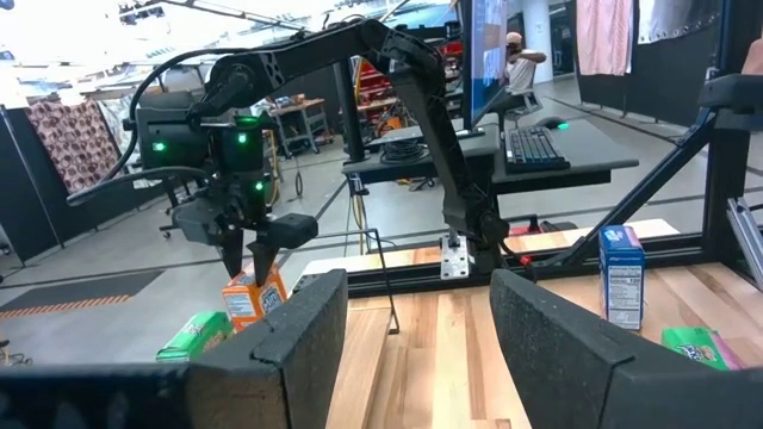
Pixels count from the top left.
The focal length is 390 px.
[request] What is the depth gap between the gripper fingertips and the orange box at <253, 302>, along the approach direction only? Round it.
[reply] 13 in.
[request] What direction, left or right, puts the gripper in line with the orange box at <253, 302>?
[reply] Left.
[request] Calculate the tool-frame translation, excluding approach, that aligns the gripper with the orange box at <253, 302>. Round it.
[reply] 7 in to the left / 9 in down.
